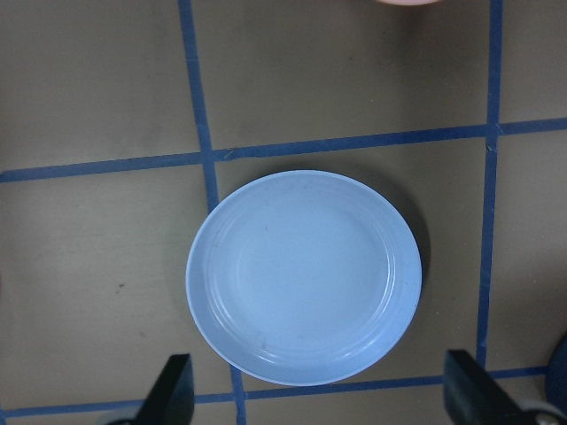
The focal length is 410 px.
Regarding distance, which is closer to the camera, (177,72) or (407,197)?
(177,72)

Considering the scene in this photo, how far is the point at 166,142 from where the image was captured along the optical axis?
34.3 cm

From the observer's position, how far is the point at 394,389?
40.8cm

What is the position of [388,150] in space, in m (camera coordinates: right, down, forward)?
(0.086, -0.052, 0.346)

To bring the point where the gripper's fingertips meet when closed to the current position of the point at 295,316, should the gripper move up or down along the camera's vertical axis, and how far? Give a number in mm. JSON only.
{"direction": "down", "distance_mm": 39}

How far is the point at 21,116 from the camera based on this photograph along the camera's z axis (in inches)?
13.29

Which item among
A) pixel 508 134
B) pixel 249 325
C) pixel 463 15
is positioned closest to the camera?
pixel 463 15

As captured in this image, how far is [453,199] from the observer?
357mm

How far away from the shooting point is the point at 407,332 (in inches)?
15.38

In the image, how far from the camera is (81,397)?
0.409 meters

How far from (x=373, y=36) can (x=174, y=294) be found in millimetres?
280

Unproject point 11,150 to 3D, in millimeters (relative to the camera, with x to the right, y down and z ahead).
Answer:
(-230, -53, 345)

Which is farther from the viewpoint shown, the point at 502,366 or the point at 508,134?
the point at 502,366

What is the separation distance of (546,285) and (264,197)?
0.272 m

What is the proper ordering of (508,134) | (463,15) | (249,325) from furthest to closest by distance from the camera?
(249,325)
(508,134)
(463,15)

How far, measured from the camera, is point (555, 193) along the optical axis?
35.5cm

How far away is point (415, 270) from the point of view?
1.155 feet

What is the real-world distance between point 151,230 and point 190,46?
0.519ft

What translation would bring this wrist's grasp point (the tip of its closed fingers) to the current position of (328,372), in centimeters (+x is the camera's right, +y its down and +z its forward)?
(2.8, 9.1, 22.2)

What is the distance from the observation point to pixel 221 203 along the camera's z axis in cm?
33.0

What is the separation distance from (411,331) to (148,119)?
0.304 m

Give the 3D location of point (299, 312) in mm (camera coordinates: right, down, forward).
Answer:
(13, 93, 381)

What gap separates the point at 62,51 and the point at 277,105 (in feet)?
0.574

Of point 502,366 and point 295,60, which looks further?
point 502,366

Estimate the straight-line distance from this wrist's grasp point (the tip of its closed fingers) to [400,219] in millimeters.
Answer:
204

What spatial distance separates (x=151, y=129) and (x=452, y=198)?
261 mm

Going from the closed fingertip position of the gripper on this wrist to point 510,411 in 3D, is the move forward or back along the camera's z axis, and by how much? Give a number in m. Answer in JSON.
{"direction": "back", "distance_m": 0.050}
